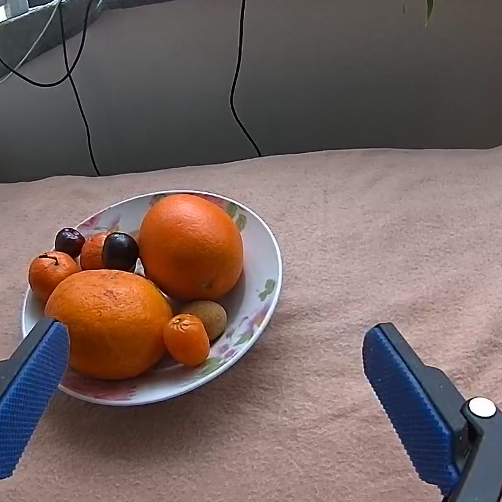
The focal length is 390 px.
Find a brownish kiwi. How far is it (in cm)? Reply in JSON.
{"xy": [205, 315], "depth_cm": 21.4}
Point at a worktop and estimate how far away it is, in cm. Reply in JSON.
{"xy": [432, 261], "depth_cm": 24.5}
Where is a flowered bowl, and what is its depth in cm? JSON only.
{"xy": [261, 288], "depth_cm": 23.0}
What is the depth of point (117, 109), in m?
0.514
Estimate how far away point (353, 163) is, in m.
0.350
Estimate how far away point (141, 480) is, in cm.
16.9
